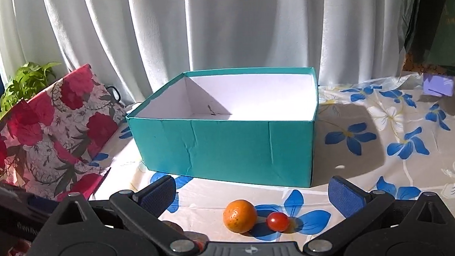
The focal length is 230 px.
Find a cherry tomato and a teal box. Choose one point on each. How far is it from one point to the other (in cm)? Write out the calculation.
Cherry tomato: at (278, 221), depth ≈ 25.6 cm
Teal box: at (238, 125), depth ≈ 28.6 cm
Offset across the image ≈ 12.2 cm
Depth offset = 28.6 − 25.6 = 3.0 cm
Straight-line distance = √(offset across the image² + depth offset²) = √(12.2² + 3.0²) = 12.6 cm
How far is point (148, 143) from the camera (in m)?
0.347
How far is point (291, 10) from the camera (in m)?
0.522
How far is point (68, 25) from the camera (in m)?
0.506
